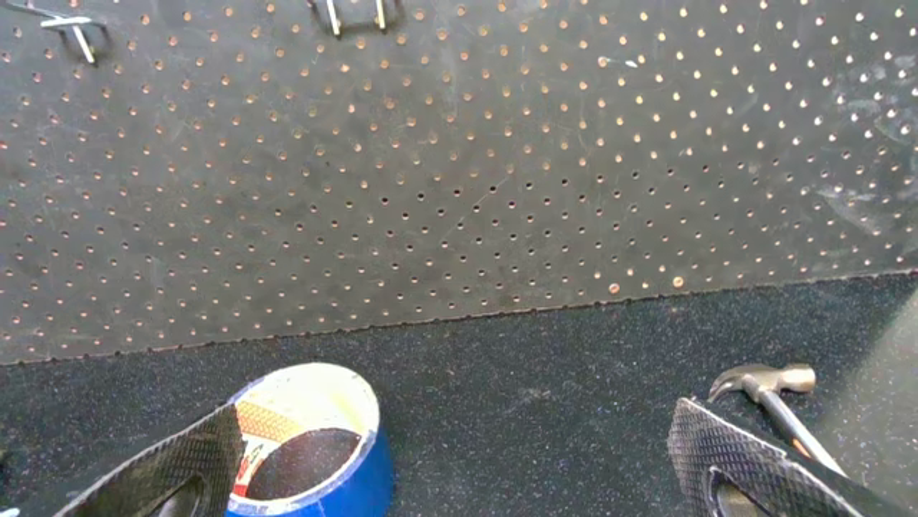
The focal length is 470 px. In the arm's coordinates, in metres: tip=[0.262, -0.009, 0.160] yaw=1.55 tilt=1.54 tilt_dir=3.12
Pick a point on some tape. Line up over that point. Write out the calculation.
Tape: pixel (310, 440)
Where the gripper would land: below the image
Offset right in the image ≈ -0.106 m
Offset up in the image ≈ 0.121 m
Image right, in the arm's axes = (cos(yaw), sin(yaw)) = (cos(1.55), sin(1.55)) = (0.021, 1.000)
Image up, in the arm's axes = (-sin(yaw), cos(yaw)) = (-1.000, 0.021)
Move = offset right * image right + offset up * image up = -0.106 * (0.021, 1.000) + 0.121 * (-1.000, 0.021) = (-0.123, -0.103) m
Goal = tip + move = (0.262, -0.009) + (-0.123, -0.103) = (0.139, -0.112) m
Length of the move = sqrt((-0.123)^2 + (-0.103)^2) = 0.160 m
Lined up before the move (within 0.02 m)? 0.160 >= 0.02, so no
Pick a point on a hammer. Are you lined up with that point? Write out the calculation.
Hammer: pixel (769, 388)
Where the gripper would land: below the image
Offset right in the image ≈ 0.169 m
Offset up in the image ≈ 0.132 m
Image right, in the arm's axes = (cos(yaw), sin(yaw)) = (cos(1.55), sin(1.55)) = (0.021, 1.000)
Image up, in the arm's axes = (-sin(yaw), cos(yaw)) = (-1.000, 0.021)
Move = offset right * image right + offset up * image up = 0.169 * (0.021, 1.000) + 0.132 * (-1.000, 0.021) = (-0.128, 0.172) m
Goal = tip + move = (0.262, -0.009) + (-0.128, 0.172) = (0.134, 0.163) m
Length of the move = sqrt((-0.128)^2 + 0.172^2) = 0.214 m
Lined up (within 0.02 m)? 0.214 >= 0.02, so no
